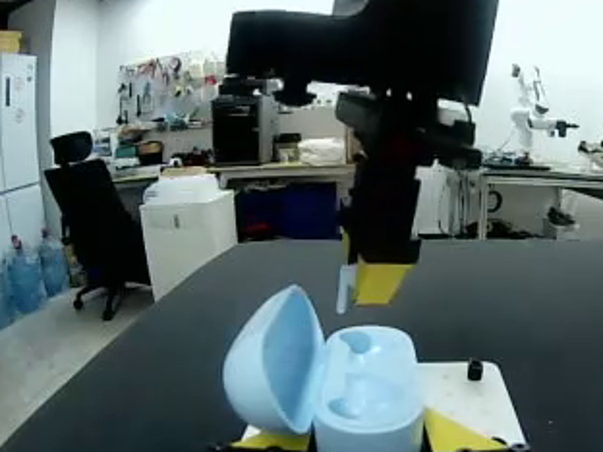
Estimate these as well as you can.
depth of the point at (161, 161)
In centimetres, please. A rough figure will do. Somewhere near 331 cm.
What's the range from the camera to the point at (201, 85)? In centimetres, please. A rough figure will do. Its depth is about 318 cm.
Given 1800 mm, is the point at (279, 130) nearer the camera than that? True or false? false
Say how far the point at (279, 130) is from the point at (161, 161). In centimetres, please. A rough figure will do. Somewhere around 107 cm.
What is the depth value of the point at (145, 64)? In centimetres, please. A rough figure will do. It's 327 cm away.
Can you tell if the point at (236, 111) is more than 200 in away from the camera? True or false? false
